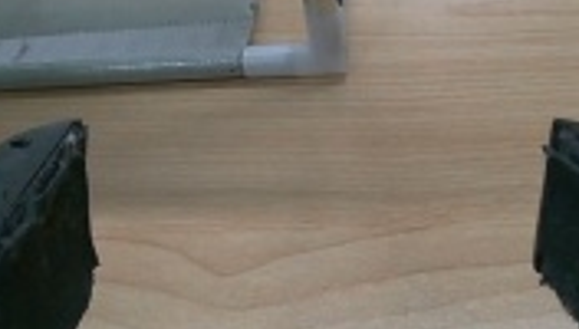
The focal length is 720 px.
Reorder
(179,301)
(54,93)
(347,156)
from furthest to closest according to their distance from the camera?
(54,93) → (347,156) → (179,301)

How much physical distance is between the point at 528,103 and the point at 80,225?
17.0 cm

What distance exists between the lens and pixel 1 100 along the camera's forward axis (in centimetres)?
26.4

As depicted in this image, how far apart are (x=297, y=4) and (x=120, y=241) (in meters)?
0.115

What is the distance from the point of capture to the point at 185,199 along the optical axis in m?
0.224

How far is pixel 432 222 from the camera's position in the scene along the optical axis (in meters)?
0.206

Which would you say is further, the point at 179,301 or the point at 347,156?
the point at 347,156

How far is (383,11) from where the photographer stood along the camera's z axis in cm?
26.4

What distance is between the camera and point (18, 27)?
0.286m

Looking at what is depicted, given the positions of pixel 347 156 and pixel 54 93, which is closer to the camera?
pixel 347 156

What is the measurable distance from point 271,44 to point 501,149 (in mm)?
85

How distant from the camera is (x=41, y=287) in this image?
3.21 inches

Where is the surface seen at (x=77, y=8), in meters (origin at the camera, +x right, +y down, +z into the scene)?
(-0.088, -0.065, 0.289)

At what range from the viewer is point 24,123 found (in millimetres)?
255

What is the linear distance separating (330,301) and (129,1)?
0.513ft

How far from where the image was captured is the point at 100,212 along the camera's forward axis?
22.5 cm

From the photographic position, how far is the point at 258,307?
7.75 inches

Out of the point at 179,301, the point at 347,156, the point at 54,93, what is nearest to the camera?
the point at 179,301

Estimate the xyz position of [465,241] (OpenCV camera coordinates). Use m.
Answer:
(0.048, 0.021, 0.201)

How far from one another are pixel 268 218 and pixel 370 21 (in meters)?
0.091

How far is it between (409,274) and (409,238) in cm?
1.2

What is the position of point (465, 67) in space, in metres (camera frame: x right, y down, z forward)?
(0.059, -0.033, 0.241)
